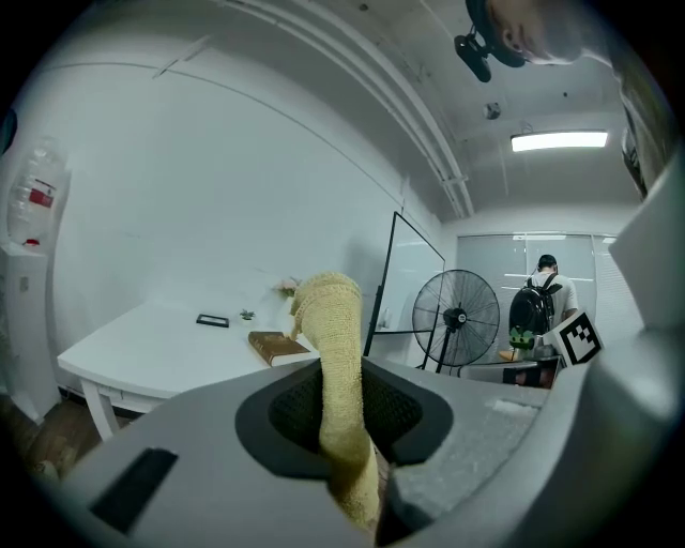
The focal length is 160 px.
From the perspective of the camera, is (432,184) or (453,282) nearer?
(453,282)

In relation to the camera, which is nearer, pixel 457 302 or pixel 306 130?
pixel 306 130

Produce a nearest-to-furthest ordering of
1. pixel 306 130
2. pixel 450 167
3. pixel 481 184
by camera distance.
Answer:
pixel 306 130 → pixel 450 167 → pixel 481 184

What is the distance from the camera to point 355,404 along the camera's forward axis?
0.267ft

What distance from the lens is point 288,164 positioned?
92.9cm

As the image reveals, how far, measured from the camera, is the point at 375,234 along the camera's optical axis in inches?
58.71

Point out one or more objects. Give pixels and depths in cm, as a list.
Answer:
- book (276, 348): 52.6 cm
- cloth (333, 354): 8.4 cm

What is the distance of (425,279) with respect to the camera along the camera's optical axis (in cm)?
152.5

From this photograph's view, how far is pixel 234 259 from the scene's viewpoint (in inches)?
30.57

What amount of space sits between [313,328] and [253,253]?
894 mm

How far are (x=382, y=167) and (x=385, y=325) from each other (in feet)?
5.387

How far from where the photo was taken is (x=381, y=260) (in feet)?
5.119

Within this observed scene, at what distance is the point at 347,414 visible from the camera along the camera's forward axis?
0.078 metres

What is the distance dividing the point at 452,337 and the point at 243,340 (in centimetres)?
151.9

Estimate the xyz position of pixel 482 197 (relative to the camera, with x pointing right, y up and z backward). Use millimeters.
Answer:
(2546, 1400, -2211)

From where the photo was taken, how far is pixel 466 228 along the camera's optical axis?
236.6 cm

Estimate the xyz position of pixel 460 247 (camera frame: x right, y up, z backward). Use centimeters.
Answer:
(203.3, 45.8, -237.3)

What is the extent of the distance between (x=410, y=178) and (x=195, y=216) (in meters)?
2.360
